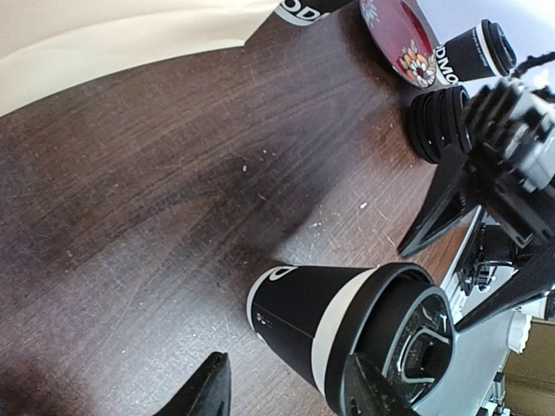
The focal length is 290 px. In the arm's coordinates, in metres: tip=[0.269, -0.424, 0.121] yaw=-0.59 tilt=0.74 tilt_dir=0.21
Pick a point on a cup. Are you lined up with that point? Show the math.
Cup: pixel (334, 325)
Spot straight below the gripper: (200, 305)
Offset right in the picture ≈ 0.028 m
Offset up in the picture ≈ 0.009 m (measured in the arm's xy plane; from this camera angle, the point appears below the landing spot)
Picture right, in the arm's axes = (cos(yaw), sin(yaw)) = (cos(-0.59), sin(-0.59)) = (0.831, -0.556)
Picture up, in the arm's axes = (-sin(yaw), cos(yaw)) = (0.556, 0.831)
Move = offset right × picture right + offset up × picture up = 0.028 × (0.831, -0.556) + 0.009 × (0.556, 0.831) = (0.028, -0.008) m
New position = tip + move = (0.269, -0.424) + (0.028, -0.008) = (0.297, -0.432) m
Length of the move = √(0.028² + (-0.008)²) = 0.029 m
Lined up (within 0.02 m)? 0.029 ≥ 0.02, so no
